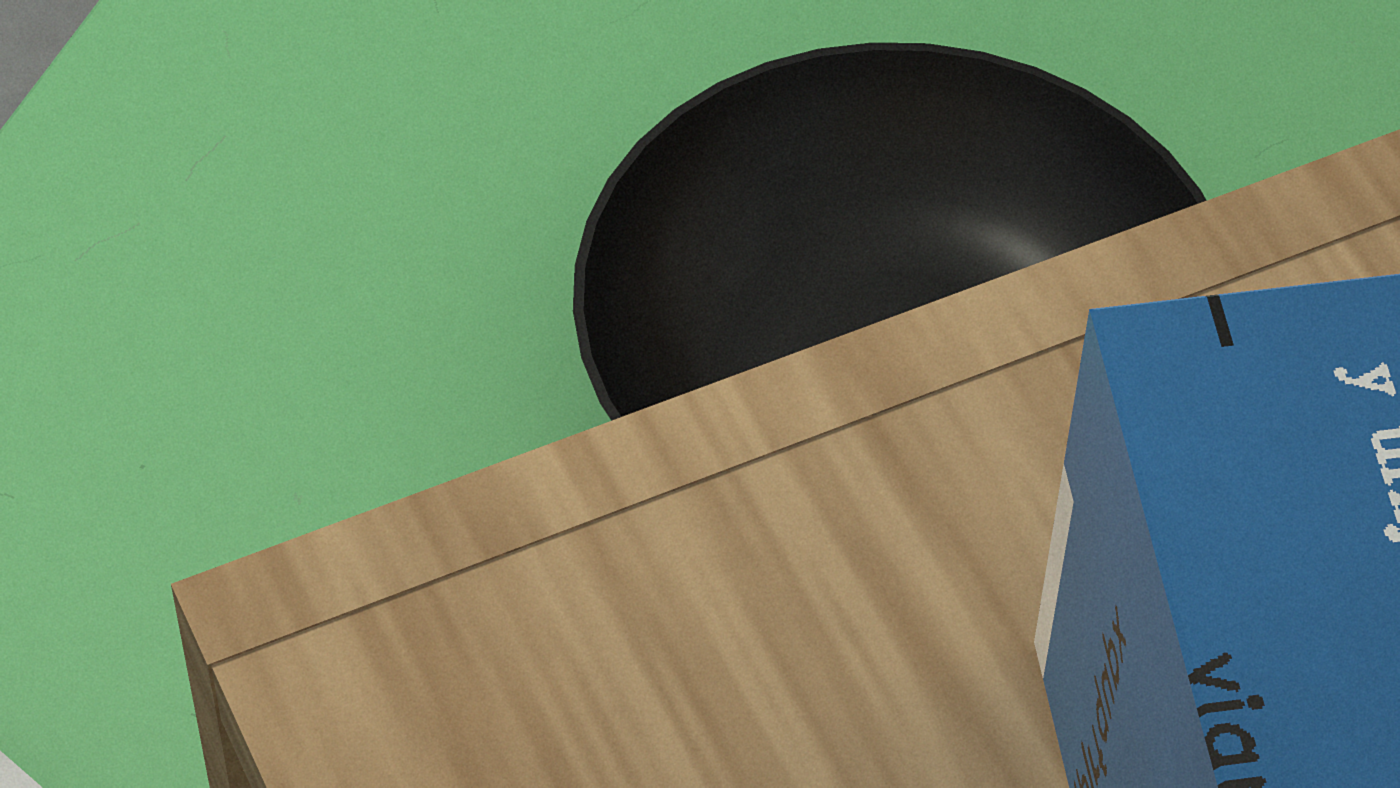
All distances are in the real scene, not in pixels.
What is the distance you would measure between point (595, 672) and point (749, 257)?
0.562m

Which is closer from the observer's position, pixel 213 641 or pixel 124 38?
pixel 213 641

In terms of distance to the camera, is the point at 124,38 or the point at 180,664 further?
the point at 124,38

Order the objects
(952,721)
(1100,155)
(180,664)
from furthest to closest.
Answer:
1. (1100,155)
2. (180,664)
3. (952,721)

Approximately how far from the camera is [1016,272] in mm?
543

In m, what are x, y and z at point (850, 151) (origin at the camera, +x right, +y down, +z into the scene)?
(0.044, -0.071, 1.069)

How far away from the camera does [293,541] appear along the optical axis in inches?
20.20

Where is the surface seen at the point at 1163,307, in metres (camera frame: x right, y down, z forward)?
(0.056, -0.010, 0.442)

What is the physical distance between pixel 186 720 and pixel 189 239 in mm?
164

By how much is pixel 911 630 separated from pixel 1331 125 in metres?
0.627

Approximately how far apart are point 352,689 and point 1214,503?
13.4 cm

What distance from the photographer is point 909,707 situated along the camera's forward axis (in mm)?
499

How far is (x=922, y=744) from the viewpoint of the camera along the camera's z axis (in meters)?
0.496

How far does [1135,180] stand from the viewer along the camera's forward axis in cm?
104.7

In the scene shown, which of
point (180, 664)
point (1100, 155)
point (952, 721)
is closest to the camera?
point (952, 721)

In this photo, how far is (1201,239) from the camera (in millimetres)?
547

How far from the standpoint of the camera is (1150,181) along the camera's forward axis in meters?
1.043

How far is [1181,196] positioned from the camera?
1034 mm

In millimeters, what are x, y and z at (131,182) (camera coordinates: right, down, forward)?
(-169, -63, 1082)

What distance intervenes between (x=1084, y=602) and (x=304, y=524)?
56.8cm

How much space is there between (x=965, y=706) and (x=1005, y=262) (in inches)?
22.48

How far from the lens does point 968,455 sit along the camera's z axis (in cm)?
52.4
